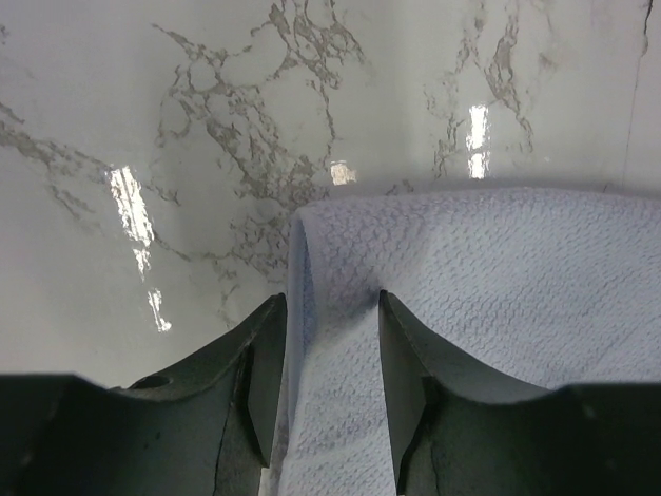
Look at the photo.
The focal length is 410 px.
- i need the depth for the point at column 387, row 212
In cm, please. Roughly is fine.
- 15 cm
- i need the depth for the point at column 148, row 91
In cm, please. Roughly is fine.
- 13 cm
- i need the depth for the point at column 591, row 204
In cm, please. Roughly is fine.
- 18 cm
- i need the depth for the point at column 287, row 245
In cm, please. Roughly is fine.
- 16 cm
